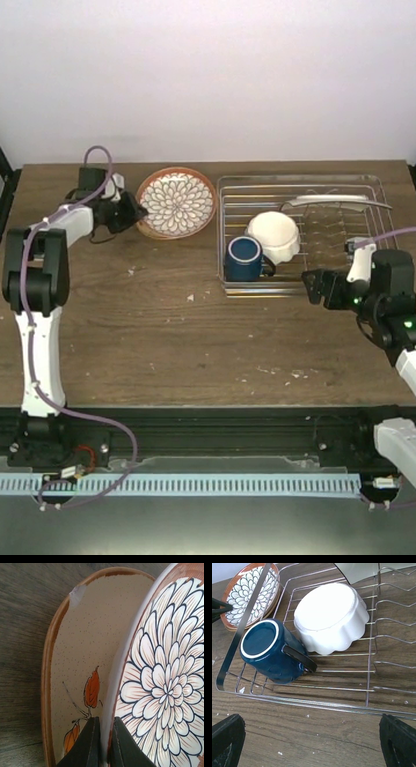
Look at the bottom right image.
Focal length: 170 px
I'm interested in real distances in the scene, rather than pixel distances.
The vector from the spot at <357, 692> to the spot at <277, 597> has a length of 31.4 centimeters.
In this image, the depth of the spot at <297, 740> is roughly 27.9 centimeters.
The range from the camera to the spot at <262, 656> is 23.3 centimeters.
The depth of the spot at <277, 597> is 42.5 centimeters.
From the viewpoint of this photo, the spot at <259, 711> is 33.2 centimeters away.
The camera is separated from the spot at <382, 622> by 31.2 centimeters.
